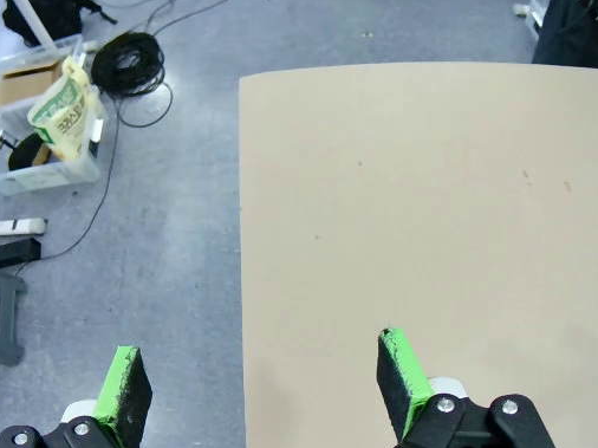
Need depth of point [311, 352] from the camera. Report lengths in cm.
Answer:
~37.7 centimeters
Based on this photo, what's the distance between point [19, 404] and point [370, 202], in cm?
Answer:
~148.0 centimeters
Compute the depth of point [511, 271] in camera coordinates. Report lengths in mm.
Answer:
~393 millimeters
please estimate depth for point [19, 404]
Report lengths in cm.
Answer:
~120.7 centimeters
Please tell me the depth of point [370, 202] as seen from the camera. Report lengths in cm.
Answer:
~43.2 centimeters
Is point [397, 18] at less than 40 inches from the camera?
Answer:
no
